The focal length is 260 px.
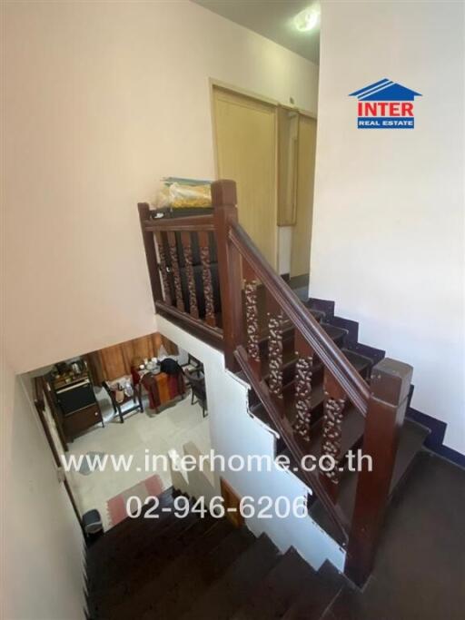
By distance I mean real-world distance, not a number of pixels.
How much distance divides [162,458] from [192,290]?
10.8 ft

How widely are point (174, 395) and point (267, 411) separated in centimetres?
395

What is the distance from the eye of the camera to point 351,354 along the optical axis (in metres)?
1.98

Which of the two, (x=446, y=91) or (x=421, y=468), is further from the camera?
(x=421, y=468)

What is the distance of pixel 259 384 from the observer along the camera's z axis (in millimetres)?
1453

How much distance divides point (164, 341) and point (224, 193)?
4373mm

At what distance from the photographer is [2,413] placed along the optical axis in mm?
1191

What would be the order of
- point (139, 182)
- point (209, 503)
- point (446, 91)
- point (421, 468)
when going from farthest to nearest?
point (209, 503) → point (139, 182) → point (421, 468) → point (446, 91)

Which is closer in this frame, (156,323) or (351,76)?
(351,76)

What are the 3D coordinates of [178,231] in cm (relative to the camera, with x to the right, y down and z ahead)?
(-36, -52, 172)

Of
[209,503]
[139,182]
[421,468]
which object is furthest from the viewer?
[209,503]

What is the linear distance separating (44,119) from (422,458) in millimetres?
3156

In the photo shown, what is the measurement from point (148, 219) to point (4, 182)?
84 centimetres

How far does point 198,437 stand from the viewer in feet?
14.0

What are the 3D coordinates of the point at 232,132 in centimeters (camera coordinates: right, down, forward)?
(0, -171, 250)

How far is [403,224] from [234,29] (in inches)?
89.9

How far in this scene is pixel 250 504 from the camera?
1955 millimetres

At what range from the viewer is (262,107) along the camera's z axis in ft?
8.67

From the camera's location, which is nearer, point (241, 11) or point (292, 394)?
point (292, 394)

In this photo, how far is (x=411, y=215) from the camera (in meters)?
1.57

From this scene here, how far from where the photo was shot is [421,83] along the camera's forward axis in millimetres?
1404

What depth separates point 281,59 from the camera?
2623mm

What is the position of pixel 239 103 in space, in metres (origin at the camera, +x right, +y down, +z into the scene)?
(0.07, -1.98, 2.48)
